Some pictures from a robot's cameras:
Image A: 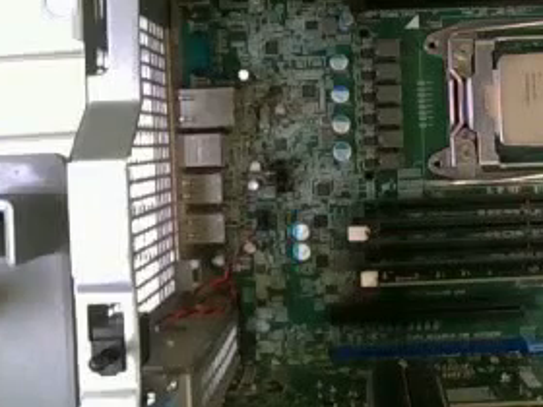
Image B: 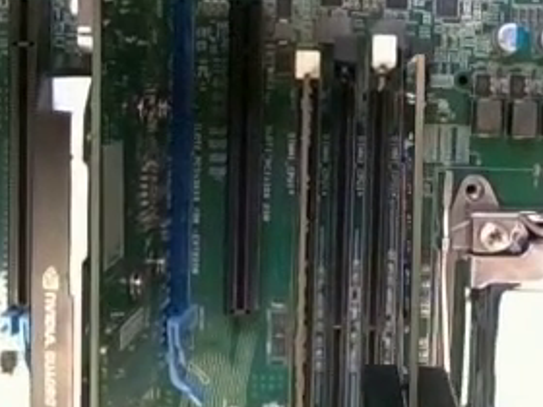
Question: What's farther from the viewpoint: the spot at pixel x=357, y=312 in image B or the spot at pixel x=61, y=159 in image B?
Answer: The spot at pixel x=357, y=312 in image B.

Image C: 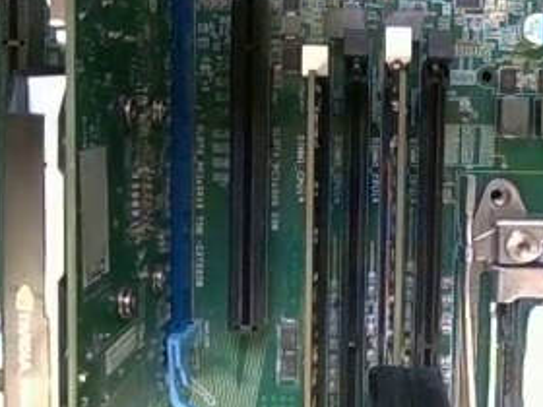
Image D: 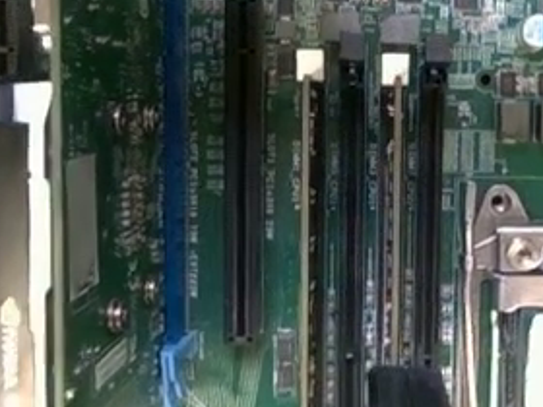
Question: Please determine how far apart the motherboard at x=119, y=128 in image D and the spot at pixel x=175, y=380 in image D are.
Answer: 0.073 m.

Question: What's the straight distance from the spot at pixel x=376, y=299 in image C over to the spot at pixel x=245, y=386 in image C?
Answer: 0.044 m.

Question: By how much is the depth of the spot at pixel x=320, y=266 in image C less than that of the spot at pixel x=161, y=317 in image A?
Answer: 0.096 m.

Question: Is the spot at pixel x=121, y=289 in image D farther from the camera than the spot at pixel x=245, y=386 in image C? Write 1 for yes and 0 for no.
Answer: 0

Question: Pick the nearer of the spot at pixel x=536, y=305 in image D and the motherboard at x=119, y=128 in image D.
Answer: The motherboard at x=119, y=128 in image D.

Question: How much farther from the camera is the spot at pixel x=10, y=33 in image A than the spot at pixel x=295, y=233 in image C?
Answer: 0.180 m.

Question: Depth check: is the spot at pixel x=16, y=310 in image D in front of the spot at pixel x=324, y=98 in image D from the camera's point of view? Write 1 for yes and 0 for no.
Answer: 1

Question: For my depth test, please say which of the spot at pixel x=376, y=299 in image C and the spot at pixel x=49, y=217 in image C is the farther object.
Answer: The spot at pixel x=376, y=299 in image C.

